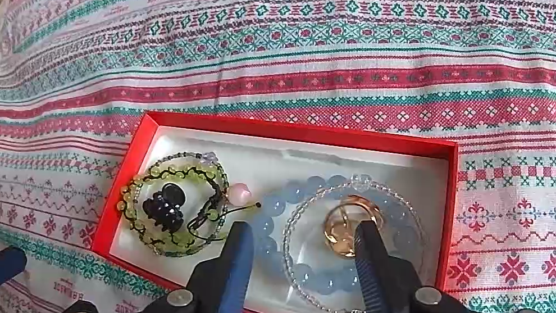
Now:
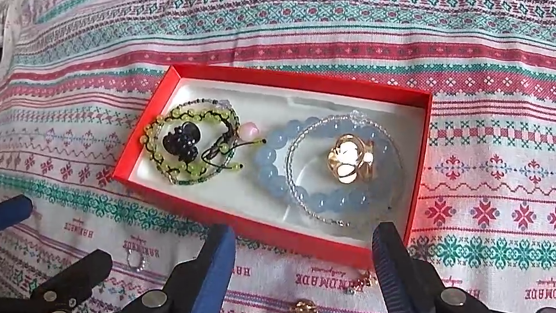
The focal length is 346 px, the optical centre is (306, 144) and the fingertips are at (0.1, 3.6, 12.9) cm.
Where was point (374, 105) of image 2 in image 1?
[385, 157]
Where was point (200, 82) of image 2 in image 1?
[180, 132]
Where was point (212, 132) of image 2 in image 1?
[198, 194]
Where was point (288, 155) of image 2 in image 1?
[287, 230]
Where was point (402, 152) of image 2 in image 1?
[421, 213]
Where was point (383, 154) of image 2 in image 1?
[400, 221]
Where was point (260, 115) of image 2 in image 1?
[252, 172]
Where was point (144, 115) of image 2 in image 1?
[123, 166]
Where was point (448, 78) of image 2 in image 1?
[467, 108]
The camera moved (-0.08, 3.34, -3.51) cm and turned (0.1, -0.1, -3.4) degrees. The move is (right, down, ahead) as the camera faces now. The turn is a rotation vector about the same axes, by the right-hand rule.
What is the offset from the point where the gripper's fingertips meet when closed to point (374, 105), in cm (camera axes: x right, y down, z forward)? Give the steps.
Same point in image 1: (385, 157)
Lens distortion: small
Corrected for the turn = (385, 157) rotated by (-0.1, 0.1, 3.4) degrees = (385, 162)
Parallax in y = 162 − 105 = 57 px
Pixels from centre = 162 − 144 = 18 px
Depth = (focal length × move down − pixels from centre × move ahead) / parallax = (346 × 3.34 − 18 × (-3.51)) / 57 = (1155.64 − (-63.18)) / 57 = 1218.82 / 57 = 21.4 cm
Right of the camera = (x − centre x) × depth / focal length = (374 − 306) × 21.4 / 346 = 4.2 cm
Down from the camera = (y − centre y) × depth / focal length = (105 − 144) × 21.4 / 346 = -2.4 cm
Offset = (right, down, depth) − fingertips = (4.2, -2.4, 21.4) − (0.1, 3.6, 12.9) = (4.1, -6.0, 8.5) cm
Between the fingers? no
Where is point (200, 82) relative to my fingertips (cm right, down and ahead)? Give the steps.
Same point in image 1: (180, 132)
Lens distortion: small
Corrected for the turn = (180, 132) rotated by (-0.1, 0.1, 3.4) degrees = (182, 125)
Parallax in y = 125 − 82 = 43 px
Pixels from centre = 125 − 144 = -19 px
Depth = (focal length × move down − pixels from centre × move ahead) / parallax = (346 × 3.34 − (-19) × (-3.51)) / 43 = (1155.64 − 66.69) / 43 = 1088.95 / 43 = 25.3 cm
Right of the camera ≈ -8.1 cm
Down from the camera ≈ -4.7 cm
Offset = (right, down, depth) − fingertips = (-8.1, -4.7, 25.3) − (0.1, 3.6, 12.9) = (-8.2, -8.3, 12.4) cm
Between the fingers? no
